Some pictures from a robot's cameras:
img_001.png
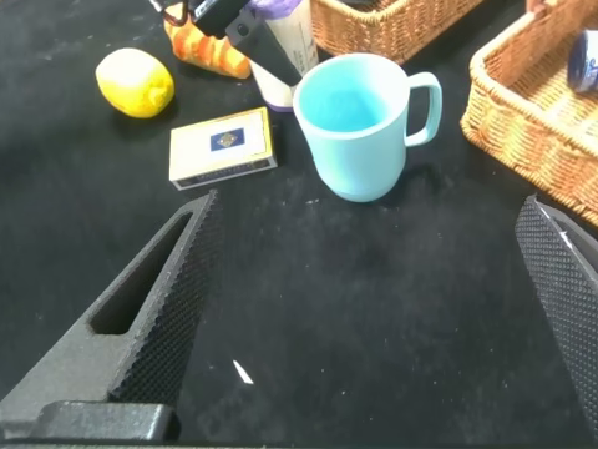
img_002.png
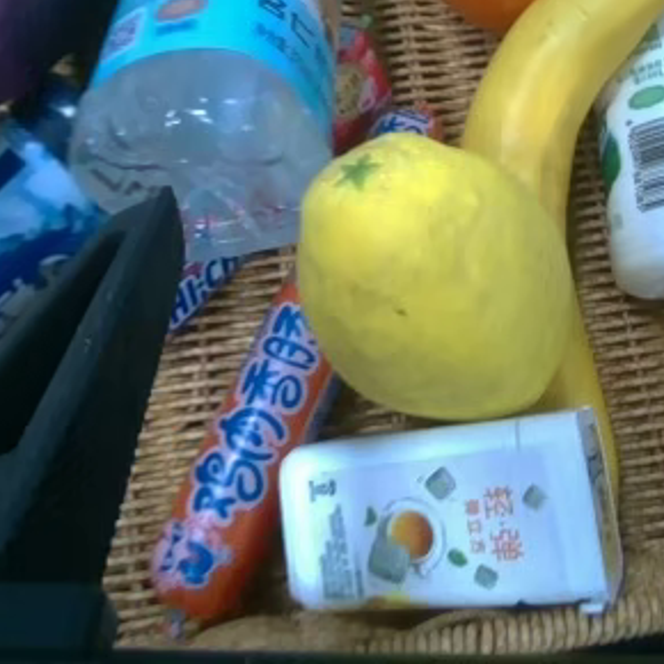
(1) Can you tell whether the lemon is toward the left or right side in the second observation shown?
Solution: right
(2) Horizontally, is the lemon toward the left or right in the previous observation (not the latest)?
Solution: left
